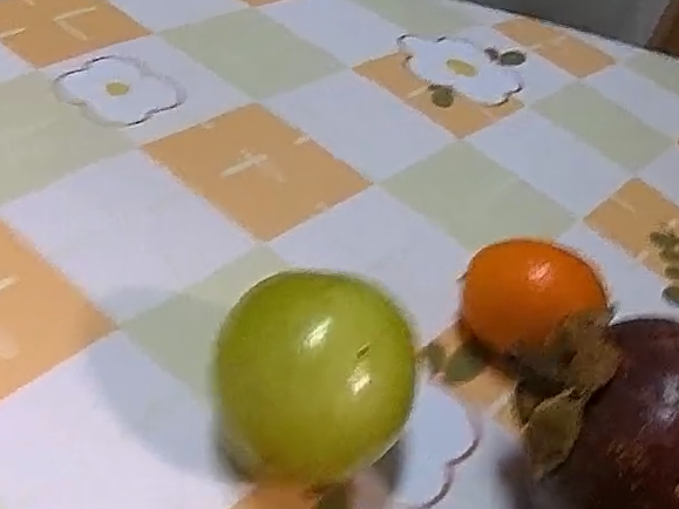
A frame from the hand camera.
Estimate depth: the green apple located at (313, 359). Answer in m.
about 0.18 m
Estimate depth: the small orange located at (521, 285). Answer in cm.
about 24 cm
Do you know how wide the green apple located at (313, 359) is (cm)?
about 4 cm
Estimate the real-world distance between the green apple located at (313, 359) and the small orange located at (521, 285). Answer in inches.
about 3 in
